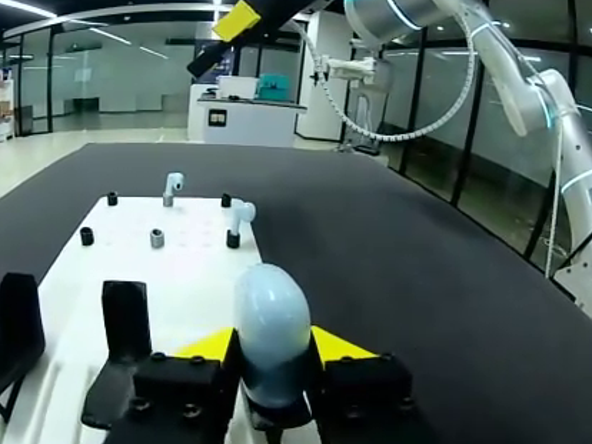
Q1. Guess how far the spot at (72,142) is from the lens.
A) 1791 mm B) 5983 mm C) 3274 mm D) 980 mm
A1. C) 3274 mm

Q2. Guess how far the pale blue case located at (272,303) is from the lens.
A) 96 mm B) 162 mm
A2. A) 96 mm

Q3. Guess how far the spot at (29,133) is from the lens.
A) 2503 mm B) 5823 mm C) 3818 mm D) 1641 mm
A3. C) 3818 mm

Q4. Guess how far the spot at (351,241) is from the lens.
A) 287 mm B) 610 mm C) 135 mm D) 63 mm
A4. A) 287 mm

Q5. Guess how far the spot at (298,170) is from the lens.
A) 1433 mm B) 858 mm C) 514 mm D) 2394 mm
A5. C) 514 mm

Q6. Guess how far the spot at (303,249) is from the lens.
A) 263 mm B) 535 mm
A6. A) 263 mm

Q7. How far is it from the pale blue case located at (272,303) over to the spot at (298,170)?
A) 226 mm B) 434 mm C) 1599 mm D) 833 mm
A7. B) 434 mm

